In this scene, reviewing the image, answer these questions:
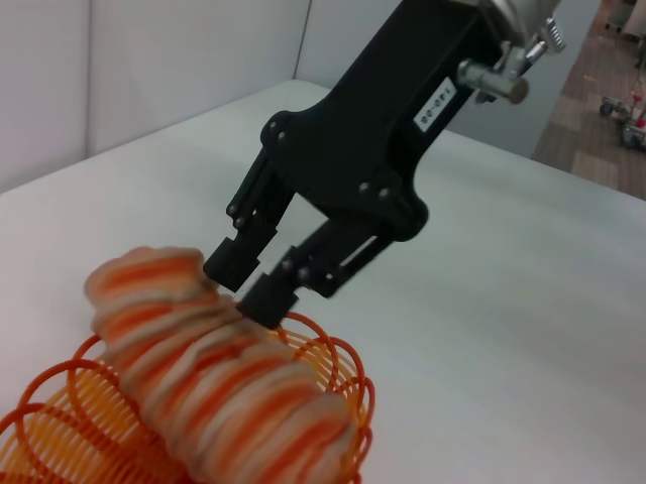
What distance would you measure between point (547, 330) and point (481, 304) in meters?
0.048

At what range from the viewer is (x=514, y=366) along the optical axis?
39.7 centimetres

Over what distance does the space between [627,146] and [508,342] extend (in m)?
2.318

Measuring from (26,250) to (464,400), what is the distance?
0.917 ft

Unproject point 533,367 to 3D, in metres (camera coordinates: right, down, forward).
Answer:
(0.141, 0.080, 0.401)

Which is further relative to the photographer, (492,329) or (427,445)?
(492,329)

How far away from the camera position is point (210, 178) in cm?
52.0

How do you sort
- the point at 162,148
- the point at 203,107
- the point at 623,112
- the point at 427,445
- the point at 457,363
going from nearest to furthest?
the point at 427,445, the point at 457,363, the point at 162,148, the point at 203,107, the point at 623,112

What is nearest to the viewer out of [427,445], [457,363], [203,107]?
[427,445]

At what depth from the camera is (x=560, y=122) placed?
8.205ft

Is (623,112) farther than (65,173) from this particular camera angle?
Yes

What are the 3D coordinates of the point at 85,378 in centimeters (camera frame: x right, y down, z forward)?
(-9.6, 5.6, 25.8)

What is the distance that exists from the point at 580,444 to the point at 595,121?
8.474 feet

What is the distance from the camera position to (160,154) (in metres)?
0.538

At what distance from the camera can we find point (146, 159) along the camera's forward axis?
0.524 metres

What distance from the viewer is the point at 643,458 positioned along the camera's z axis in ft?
1.157

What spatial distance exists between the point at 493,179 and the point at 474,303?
0.258 meters

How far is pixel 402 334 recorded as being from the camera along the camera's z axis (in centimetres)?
39.8

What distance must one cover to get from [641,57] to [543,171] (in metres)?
3.434

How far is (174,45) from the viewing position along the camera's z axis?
548 mm

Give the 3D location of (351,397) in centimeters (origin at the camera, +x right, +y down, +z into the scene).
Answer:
(1.7, 7.2, 29.0)

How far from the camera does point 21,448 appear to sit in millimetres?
233

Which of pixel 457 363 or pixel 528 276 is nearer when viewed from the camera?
pixel 457 363
